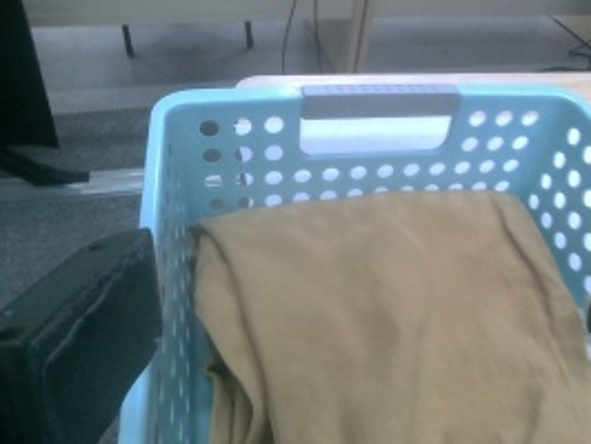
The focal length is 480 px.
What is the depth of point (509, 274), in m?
0.240
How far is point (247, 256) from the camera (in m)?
0.226
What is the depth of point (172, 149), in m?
0.212
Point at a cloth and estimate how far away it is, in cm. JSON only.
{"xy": [403, 371], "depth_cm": 19.6}
